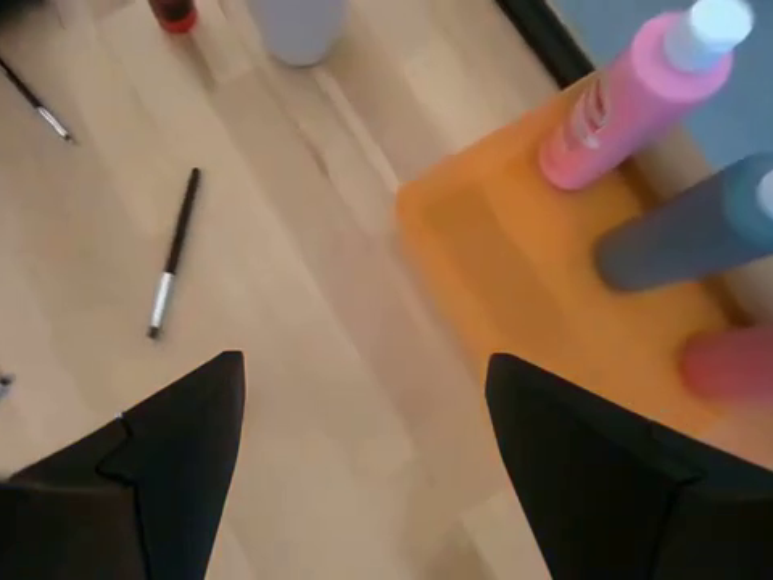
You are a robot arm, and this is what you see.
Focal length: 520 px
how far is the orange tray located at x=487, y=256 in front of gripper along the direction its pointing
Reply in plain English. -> 274 mm.
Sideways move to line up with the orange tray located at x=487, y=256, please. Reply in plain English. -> 110 mm to the right, more or less.
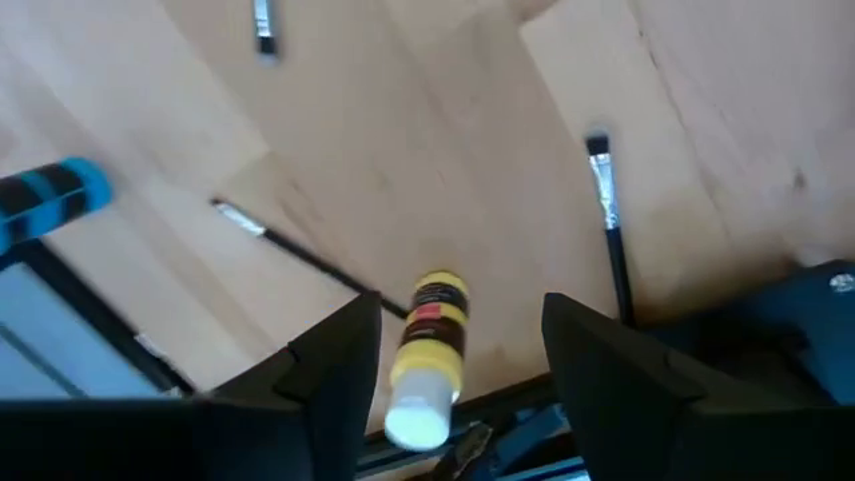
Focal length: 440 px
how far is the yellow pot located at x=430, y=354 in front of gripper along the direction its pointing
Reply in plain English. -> 71 mm.
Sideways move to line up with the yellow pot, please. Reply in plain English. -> 8 mm to the left, more or less.
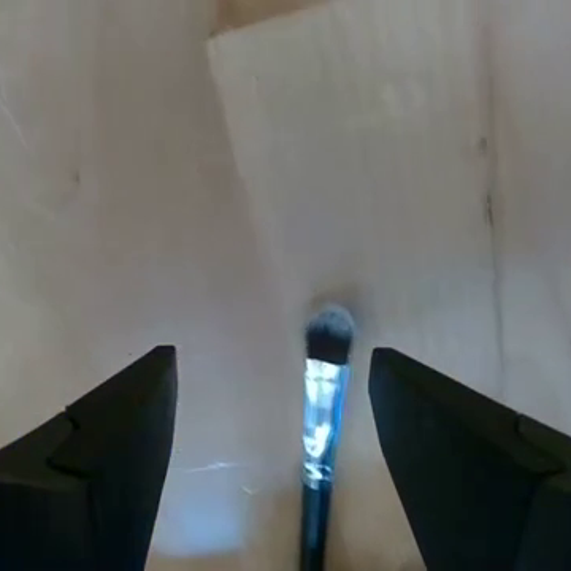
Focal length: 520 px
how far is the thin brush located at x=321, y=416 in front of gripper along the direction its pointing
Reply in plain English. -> 12 mm.
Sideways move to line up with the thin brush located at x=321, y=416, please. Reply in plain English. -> 12 mm to the right, more or less.
